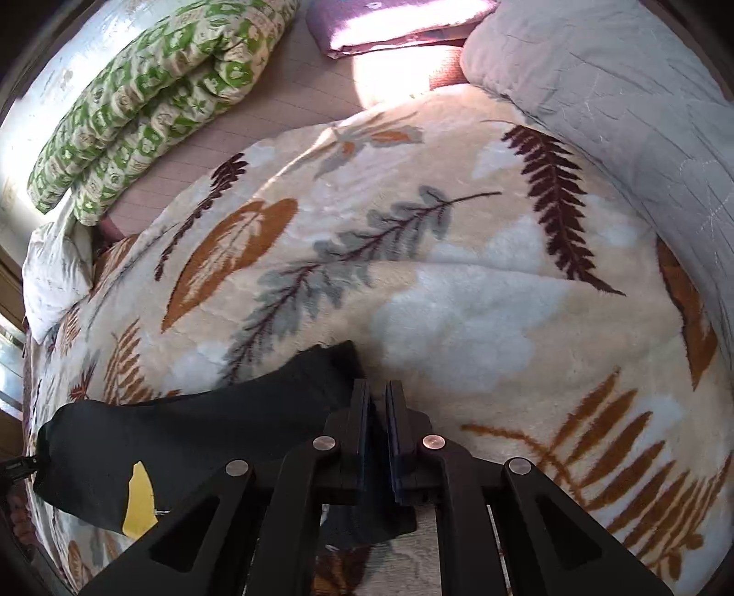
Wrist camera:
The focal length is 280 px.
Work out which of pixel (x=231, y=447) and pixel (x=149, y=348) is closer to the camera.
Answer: pixel (x=231, y=447)
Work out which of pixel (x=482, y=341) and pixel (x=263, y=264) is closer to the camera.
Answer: pixel (x=482, y=341)
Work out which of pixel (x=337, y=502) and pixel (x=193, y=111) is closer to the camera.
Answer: pixel (x=337, y=502)
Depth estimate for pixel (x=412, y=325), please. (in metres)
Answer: 0.14
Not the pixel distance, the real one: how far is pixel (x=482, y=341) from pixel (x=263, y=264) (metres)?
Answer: 0.16
